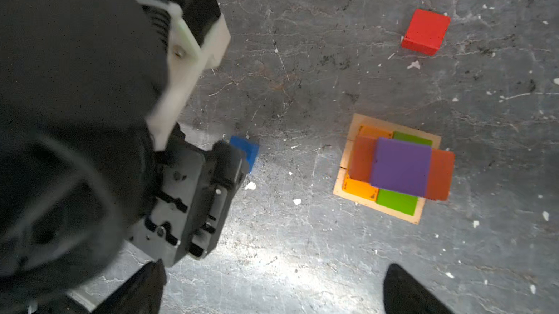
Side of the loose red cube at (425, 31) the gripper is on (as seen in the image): left
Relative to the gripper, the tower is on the right.
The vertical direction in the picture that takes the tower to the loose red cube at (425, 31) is up.
